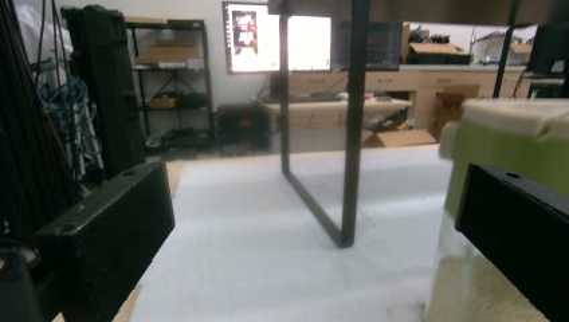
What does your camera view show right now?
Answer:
Two black gripper fingers are at the sides of a view across a white tabletop, with a black metal frame, a green-and-white container on the right, and shelves, boxes and a lit screen in the background.
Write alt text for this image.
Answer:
A robot gripper's black fingers frame a white tabletop in a cluttered workroom.
Distance of pixel 518,38 from camera < 450 cm?
Answer:
yes
Pixel 462,67 or the carton seen at 503,144, farther from camera?
Answer:
pixel 462,67
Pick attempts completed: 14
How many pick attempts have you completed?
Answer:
14 pick attempts
How much deeper does pixel 223,75 sit in the image than pixel 53,63 in centimetres?
Answer:
~116 cm
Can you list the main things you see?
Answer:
Gripper fingers, white tabletop, black metal frame, green-and-white container, shelves, boxes, lit screen
